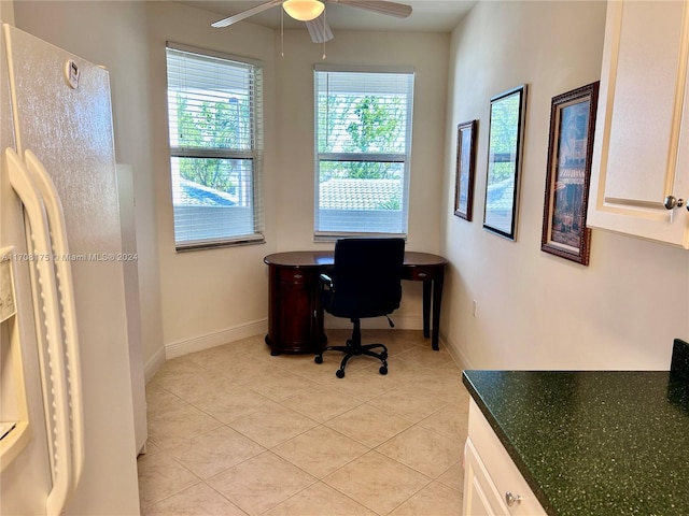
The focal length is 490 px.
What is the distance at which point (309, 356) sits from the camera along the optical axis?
3.78 metres

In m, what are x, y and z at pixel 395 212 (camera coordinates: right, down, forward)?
(0.45, -0.40, 4.33)

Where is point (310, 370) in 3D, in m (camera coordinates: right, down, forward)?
(-0.24, 0.81, 3.53)

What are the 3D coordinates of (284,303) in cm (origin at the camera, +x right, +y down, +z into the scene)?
(-45, 35, 371)

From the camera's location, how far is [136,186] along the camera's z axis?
3154 mm

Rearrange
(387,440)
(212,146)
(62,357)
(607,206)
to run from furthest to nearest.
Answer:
1. (212,146)
2. (387,440)
3. (607,206)
4. (62,357)

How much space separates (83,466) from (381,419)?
2.01 m

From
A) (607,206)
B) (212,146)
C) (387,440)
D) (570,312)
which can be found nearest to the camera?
(607,206)

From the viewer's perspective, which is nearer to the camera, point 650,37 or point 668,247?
point 650,37

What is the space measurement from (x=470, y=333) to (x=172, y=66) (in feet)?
9.34

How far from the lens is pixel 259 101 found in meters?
4.01

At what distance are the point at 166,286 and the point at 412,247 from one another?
209 cm

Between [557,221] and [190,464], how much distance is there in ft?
6.71

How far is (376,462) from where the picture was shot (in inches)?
94.6

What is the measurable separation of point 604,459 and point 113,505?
4.13 feet

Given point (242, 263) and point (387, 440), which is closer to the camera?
point (387, 440)

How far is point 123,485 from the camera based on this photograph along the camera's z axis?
1.43m

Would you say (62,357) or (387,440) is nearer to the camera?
(62,357)

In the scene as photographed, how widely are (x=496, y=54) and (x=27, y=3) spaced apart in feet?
7.90

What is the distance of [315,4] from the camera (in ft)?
7.75

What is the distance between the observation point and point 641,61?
109 cm

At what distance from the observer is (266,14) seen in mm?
3650

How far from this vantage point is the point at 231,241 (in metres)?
3.98
